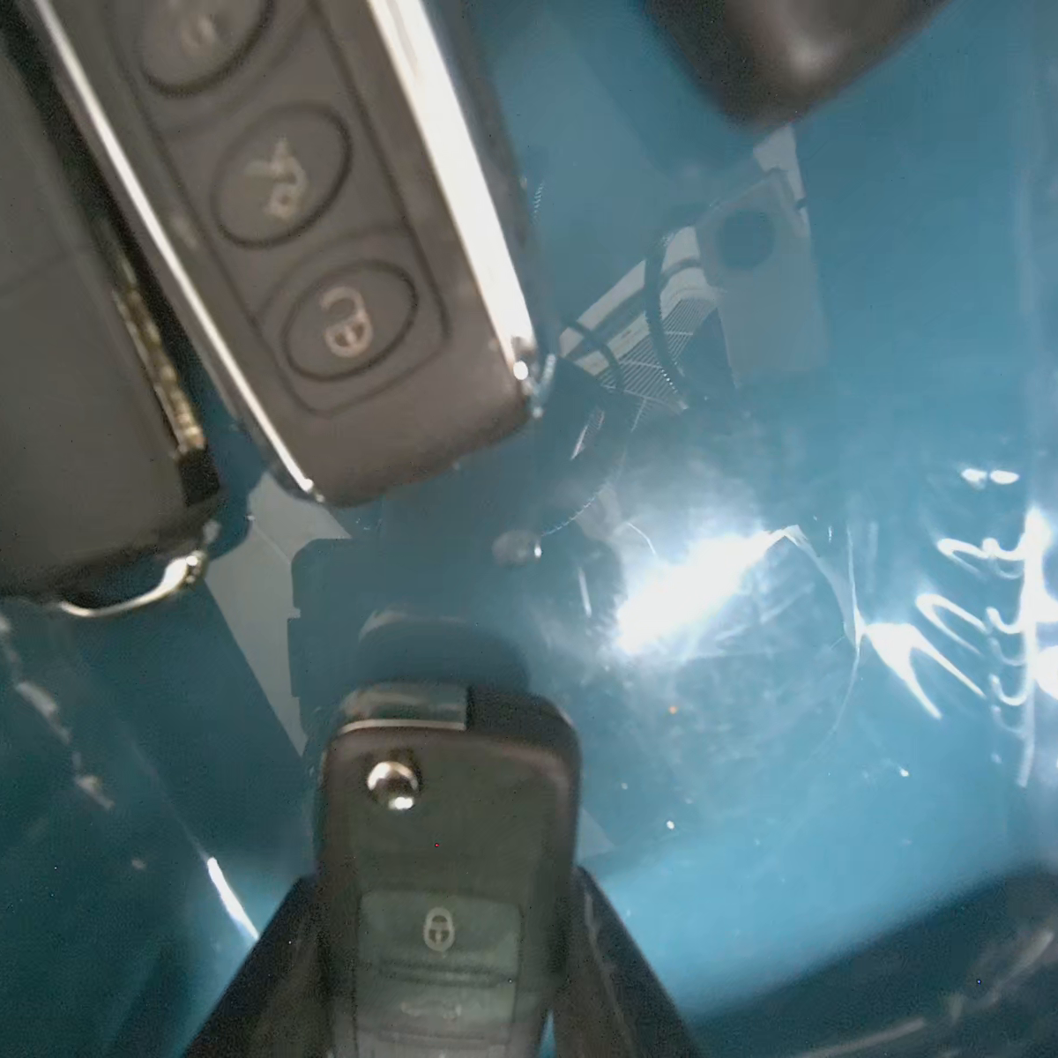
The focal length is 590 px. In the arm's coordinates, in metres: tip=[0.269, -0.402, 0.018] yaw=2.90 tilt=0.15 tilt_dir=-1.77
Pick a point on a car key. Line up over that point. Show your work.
Car key: at (450, 765)
Where the gripper would land: (450, 887)
Error right in the picture ~ 0.000 m
Error up in the picture ~ 0.032 m
Picture right, in the arm's axes = (cos(yaw), sin(yaw)) = (cos(2.90), sin(2.90)) = (-0.971, 0.239)
Picture up, in the arm's axes = (-sin(yaw), cos(yaw)) = (-0.239, -0.971)
Move = error right * picture right + error up * picture up = 0.000 * (-0.971, 0.239) + 0.032 * (-0.239, -0.971) = (-0.008, -0.031) m
Target = tip + move = (0.269, -0.402) + (-0.008, -0.031) = (0.261, -0.433) m
Length of the move = sqrt((-0.008)**2 + (-0.031)**2) = 0.032 m
Lined up before the move (within 0.02 m)? 0.032 >= 0.02, so no
